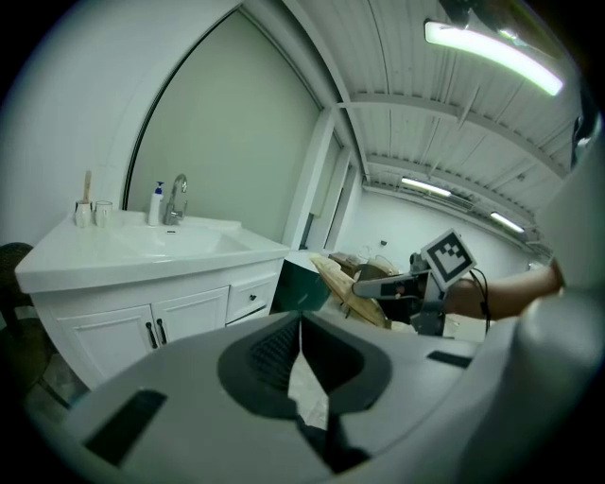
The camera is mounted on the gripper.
proximity winner the point at column 331, row 110 vs the point at column 281, row 291 = the point at column 281, row 291
the point at column 222, row 300 distance to camera = 0.51 m
the point at column 366, row 314 depth from viewpoint = 0.21 m
the point at column 407, row 246 depth beyond the point at column 201, row 279 = 3.48 m
